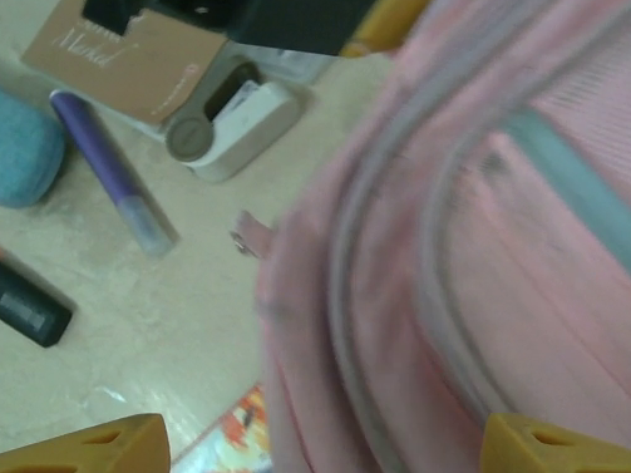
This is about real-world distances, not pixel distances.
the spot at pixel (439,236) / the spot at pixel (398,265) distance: 14 millimeters.
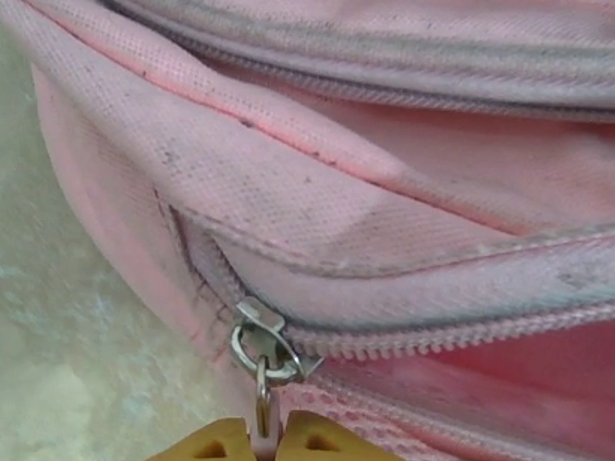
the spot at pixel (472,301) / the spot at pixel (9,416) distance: 137 millimeters.
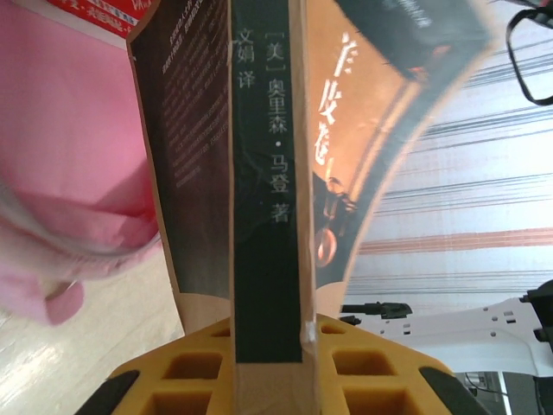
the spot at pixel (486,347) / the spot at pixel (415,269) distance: 378 millimeters.
